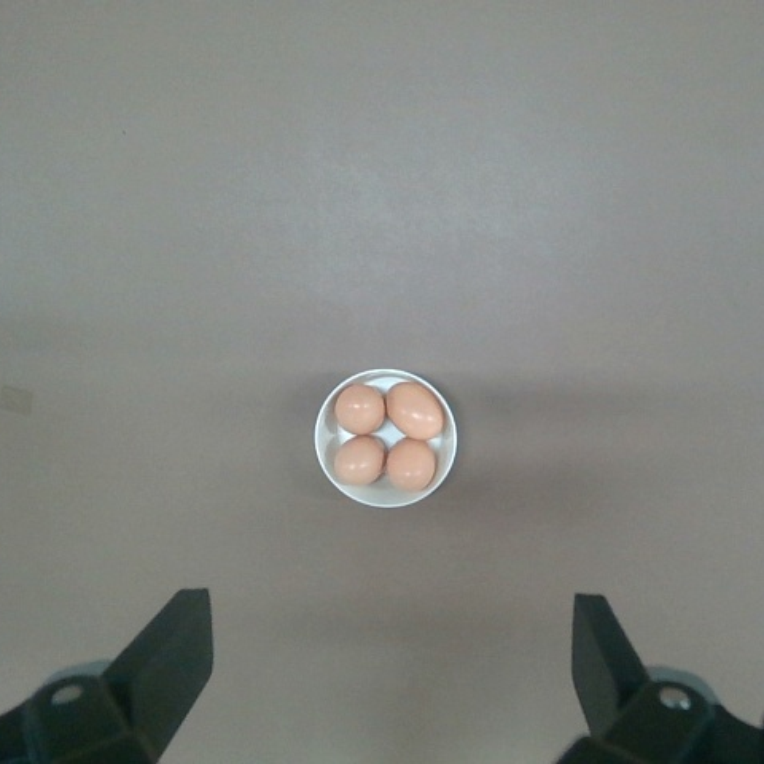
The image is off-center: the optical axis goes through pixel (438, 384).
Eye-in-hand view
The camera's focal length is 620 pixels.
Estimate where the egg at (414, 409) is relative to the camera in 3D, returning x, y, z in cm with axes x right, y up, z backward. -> (-2.0, -2.1, -51.6)
